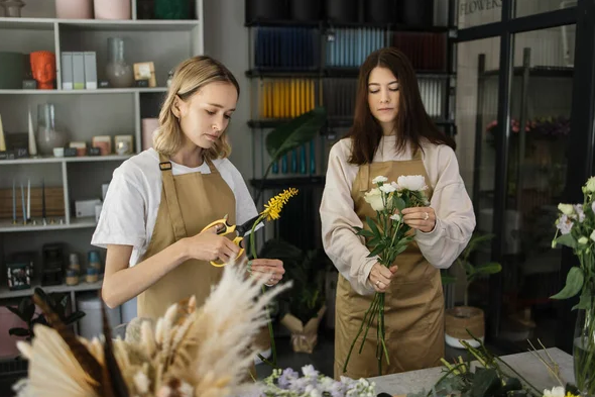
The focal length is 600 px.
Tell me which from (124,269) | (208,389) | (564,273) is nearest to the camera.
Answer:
(208,389)

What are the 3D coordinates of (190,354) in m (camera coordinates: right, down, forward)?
(-0.13, 0.19, 0.75)

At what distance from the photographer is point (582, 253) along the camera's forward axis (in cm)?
132

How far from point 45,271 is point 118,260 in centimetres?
241

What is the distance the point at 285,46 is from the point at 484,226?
1.78 meters

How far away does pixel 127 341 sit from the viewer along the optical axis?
80 centimetres

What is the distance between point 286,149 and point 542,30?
63.8 inches

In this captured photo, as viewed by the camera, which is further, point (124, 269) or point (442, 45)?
point (442, 45)

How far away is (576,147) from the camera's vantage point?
10.1ft

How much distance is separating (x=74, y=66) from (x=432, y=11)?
2419mm

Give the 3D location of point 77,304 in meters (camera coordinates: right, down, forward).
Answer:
(-1.36, 0.65, 3.70)

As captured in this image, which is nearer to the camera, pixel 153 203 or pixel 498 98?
pixel 153 203

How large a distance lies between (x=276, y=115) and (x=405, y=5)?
1.18 metres

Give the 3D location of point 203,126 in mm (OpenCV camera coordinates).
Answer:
(-250, -190, 1596)

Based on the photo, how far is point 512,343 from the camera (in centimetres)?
380

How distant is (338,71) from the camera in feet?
13.1

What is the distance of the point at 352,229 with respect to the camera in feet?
6.46

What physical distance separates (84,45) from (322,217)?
2.43 meters

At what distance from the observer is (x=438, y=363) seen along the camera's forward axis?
210cm

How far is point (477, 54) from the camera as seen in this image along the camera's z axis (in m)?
4.06

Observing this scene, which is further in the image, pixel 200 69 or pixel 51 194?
pixel 51 194

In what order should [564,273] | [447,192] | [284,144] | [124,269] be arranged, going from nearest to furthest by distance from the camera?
1. [124,269]
2. [447,192]
3. [564,273]
4. [284,144]

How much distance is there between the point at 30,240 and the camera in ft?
12.8
